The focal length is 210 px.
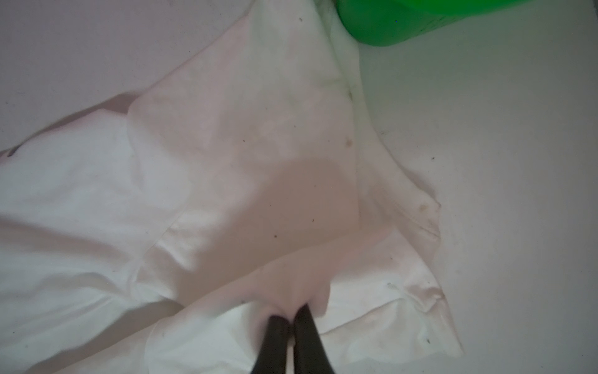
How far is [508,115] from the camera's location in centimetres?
17.2

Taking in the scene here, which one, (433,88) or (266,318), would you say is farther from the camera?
(433,88)

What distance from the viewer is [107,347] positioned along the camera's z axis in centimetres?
17.5

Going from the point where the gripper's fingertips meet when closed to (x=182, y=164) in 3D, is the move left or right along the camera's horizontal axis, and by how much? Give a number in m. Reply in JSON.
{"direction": "left", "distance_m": 0.086}

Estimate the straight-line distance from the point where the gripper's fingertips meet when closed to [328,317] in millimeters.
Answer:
83

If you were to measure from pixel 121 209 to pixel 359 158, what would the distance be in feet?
0.65

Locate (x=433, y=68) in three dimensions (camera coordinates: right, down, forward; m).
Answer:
(0.119, -0.089, 0.170)

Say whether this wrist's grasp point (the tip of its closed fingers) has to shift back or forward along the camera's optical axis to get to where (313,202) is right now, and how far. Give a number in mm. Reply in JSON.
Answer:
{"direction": "forward", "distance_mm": 79}

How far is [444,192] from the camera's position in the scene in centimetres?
17.5

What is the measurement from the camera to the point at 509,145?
0.17 meters

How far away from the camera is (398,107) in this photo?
172 mm

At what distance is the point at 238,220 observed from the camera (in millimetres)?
174

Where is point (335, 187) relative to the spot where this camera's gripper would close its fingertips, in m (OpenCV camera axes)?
(0.040, -0.049, 0.079)

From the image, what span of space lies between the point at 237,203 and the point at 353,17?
0.503ft

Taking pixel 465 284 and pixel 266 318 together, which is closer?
pixel 266 318

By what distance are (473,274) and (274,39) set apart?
248mm

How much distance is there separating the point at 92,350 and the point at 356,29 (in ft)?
1.06

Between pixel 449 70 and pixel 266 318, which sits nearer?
pixel 266 318

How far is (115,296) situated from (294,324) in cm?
18.1

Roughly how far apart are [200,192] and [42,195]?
0.12m

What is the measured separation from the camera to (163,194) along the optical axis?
17.0 cm

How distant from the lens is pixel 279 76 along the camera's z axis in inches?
6.63

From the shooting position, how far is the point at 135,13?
0.17 metres

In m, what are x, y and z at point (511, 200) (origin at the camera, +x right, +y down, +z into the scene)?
(0.188, 0.012, 0.176)

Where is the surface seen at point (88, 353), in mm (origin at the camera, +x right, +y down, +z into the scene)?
(-170, 134, 177)
